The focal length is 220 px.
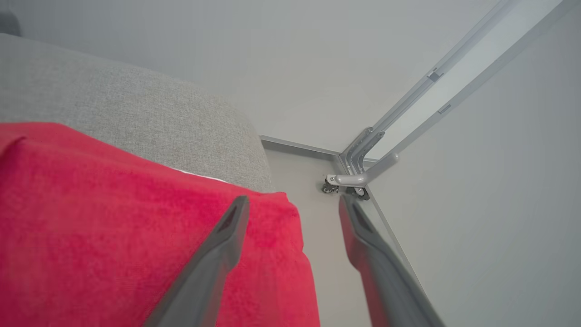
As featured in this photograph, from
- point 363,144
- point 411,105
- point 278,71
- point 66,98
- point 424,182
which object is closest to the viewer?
point 66,98

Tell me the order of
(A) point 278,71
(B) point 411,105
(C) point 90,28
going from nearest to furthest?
1. (C) point 90,28
2. (A) point 278,71
3. (B) point 411,105

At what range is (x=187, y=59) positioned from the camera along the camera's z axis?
49.0 cm

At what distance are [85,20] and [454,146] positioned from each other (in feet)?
2.796

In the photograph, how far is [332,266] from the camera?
629 millimetres

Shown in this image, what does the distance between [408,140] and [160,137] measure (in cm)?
70.6

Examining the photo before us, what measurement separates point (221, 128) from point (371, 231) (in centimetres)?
22.9

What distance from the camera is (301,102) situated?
660 millimetres

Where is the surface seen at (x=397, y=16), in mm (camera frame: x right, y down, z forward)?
(251, -386, 512)

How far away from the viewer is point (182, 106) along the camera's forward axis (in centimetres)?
25.3

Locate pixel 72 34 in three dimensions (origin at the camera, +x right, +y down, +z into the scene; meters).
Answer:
(-0.407, -0.275, 0.396)

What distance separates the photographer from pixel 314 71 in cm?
58.5

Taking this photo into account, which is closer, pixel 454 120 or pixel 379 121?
pixel 454 120

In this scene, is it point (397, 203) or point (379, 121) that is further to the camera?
point (379, 121)

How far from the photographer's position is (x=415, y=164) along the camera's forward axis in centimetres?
67.1

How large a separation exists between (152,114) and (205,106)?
7.2 cm

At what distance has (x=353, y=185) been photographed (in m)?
0.817

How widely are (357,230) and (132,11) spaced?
550 millimetres

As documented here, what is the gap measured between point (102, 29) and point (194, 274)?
0.564m

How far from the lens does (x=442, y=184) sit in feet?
1.958

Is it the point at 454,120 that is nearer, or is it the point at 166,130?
the point at 166,130

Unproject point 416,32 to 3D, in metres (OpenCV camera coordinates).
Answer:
(0.318, -0.377, 0.555)

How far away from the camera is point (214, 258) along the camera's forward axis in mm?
72
